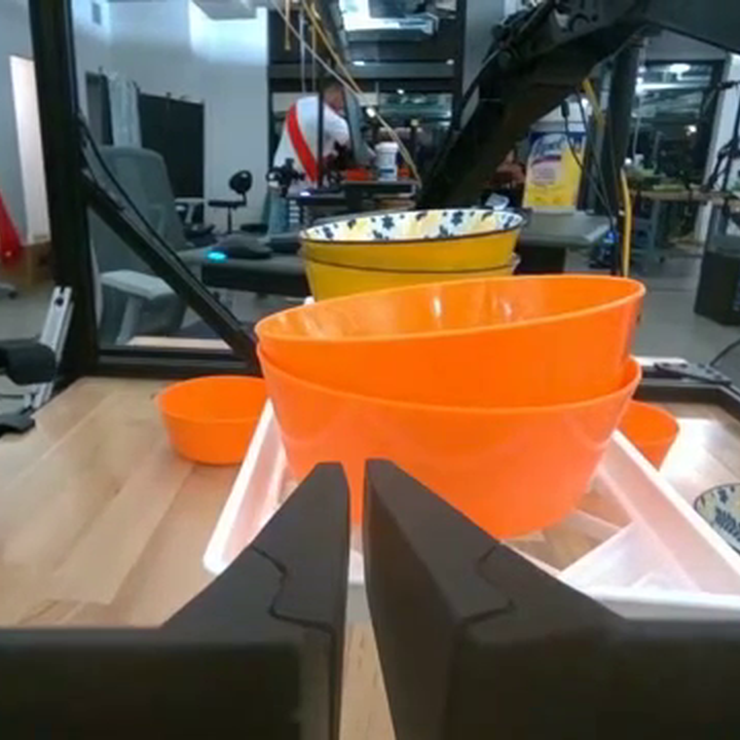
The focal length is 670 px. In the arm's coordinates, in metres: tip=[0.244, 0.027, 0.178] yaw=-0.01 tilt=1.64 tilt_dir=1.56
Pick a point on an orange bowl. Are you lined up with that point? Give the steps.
Orange bowl: at (506, 461)
Where the gripper would land if lowered straight down: below the picture
Error right in the picture ~ 0.043 m
Error up in the picture ~ 0.053 m
Picture right, in the arm's axes = (cos(yaw), sin(yaw)) = (cos(-0.01), sin(-0.01)) = (1.000, -0.010)
Picture up, in the arm's axes = (-sin(yaw), cos(yaw)) = (0.010, 1.000)
Move = error right * picture right + error up * picture up = 0.043 * (1.000, -0.010) + 0.053 * (0.010, 1.000) = (0.044, 0.053) m
New position = tip + move = (0.244, 0.027) + (0.044, 0.053) = (0.288, 0.080) m
Distance to move = sqrt(0.044**2 + 0.053**2) = 0.069 m
Lined up (within 0.02 m)? 0.069 >= 0.02, so no
